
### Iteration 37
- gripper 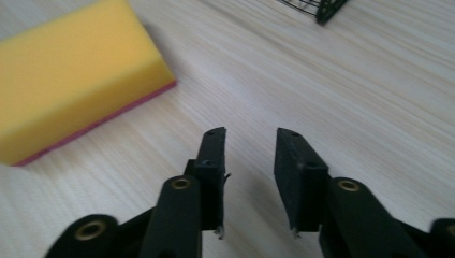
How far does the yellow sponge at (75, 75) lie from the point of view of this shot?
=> 13.0 cm
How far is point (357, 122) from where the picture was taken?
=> 13.8 cm

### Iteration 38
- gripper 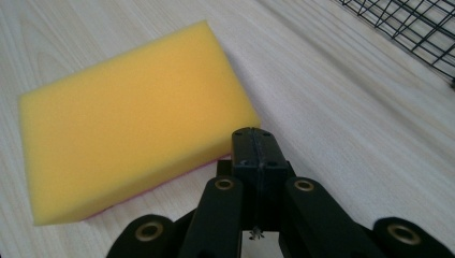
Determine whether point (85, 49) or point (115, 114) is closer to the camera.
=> point (115, 114)
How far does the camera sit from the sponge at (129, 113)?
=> 11.3 cm
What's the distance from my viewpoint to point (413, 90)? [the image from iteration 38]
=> 13.3 cm

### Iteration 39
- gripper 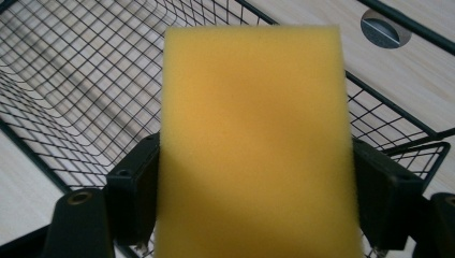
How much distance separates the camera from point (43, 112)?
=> 20.9 cm
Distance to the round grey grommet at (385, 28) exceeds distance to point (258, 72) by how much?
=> 14.9 cm
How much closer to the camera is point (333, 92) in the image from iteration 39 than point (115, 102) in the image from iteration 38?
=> 3.0 cm
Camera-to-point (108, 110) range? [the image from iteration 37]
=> 14.3 cm
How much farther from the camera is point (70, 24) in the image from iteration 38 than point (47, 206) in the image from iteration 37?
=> 4.6 cm
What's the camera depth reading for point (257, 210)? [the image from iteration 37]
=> 12.4 cm
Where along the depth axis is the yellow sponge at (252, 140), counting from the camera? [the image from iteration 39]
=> 8.2 cm
